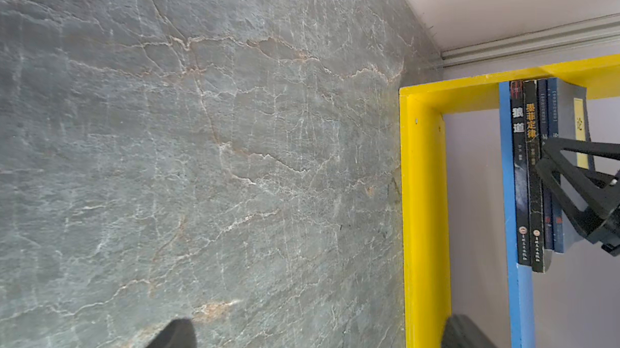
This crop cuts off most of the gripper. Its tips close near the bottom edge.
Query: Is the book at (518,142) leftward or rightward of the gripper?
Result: The book at (518,142)? right.
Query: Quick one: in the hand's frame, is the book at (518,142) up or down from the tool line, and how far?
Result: Go 0.096 meters down.
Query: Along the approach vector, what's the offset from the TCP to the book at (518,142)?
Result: 0.305 meters in the pointing direction.
